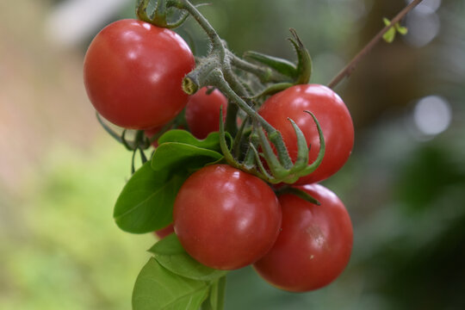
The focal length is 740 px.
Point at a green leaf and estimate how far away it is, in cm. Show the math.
Pixel: (163, 181)
Opposite edges: (121, 228), (215, 133)
Size in the image = sqrt((215 - 121)^2 + (228 - 133)^2) = 134 px
Physical size: about 3.8 cm
Distance = focal length * physical size / size in the image = 740 * 3.8 / 134 = 21.0 cm
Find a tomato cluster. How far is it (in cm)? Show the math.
Pixel: (220, 188)
Opposite edges: (99, 33), (342, 268)
Size in the image = sqrt((342 - 99)^2 + (268 - 33)^2) = 338 px
Physical size: about 9.2 cm
Distance = focal length * physical size / size in the image = 740 * 9.2 / 338 = 20.1 cm
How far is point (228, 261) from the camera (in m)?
0.194
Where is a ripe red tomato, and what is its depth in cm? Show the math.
Pixel: (137, 74)
Opposite edges: (115, 21), (158, 125)
Size in the image = sqrt((158 - 115)^2 + (125 - 21)^2) = 113 px
Physical size: about 3.0 cm
Distance = focal length * physical size / size in the image = 740 * 3.0 / 113 = 19.6 cm
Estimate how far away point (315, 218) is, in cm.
21.8
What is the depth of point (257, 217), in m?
0.194
